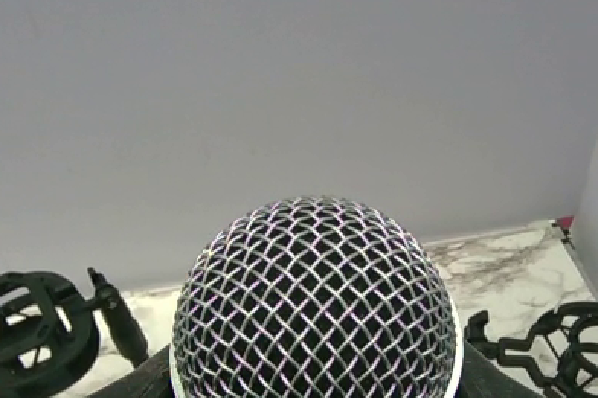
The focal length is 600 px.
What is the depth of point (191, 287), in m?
0.102
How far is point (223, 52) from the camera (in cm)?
52.7
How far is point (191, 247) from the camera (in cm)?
68.8
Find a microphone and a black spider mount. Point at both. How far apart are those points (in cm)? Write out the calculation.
Microphone: pixel (318, 342), depth ≈ 9.1 cm
Black spider mount: pixel (49, 317), depth ≈ 41.6 cm
Gap in the image plane ≈ 20.5 cm
Depth gap = 41.6 - 9.1 = 32.5 cm
Total distance = sqrt(gap in the image plane^2 + depth gap^2) = sqrt(20.5^2 + 32.5^2) = 38.4 cm
